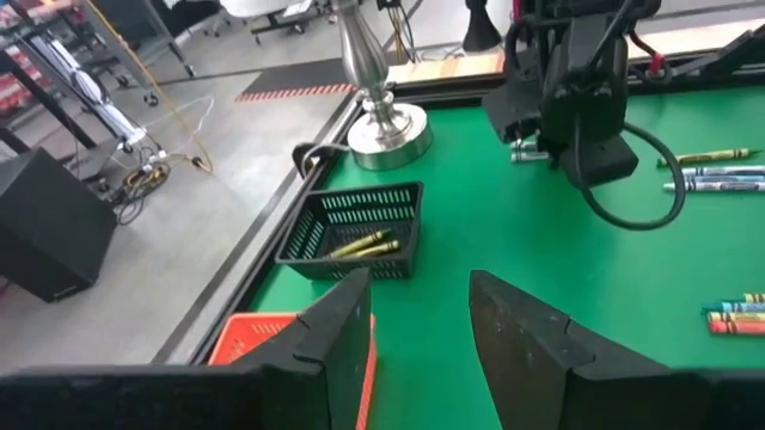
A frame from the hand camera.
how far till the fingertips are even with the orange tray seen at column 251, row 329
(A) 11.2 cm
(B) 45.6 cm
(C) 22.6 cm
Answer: C
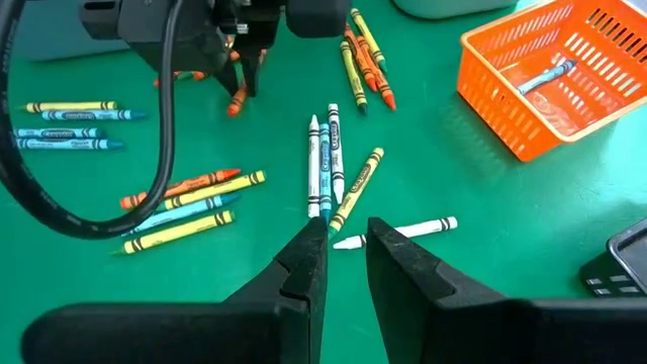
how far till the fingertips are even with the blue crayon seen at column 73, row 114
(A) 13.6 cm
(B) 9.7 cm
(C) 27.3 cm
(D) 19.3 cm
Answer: D
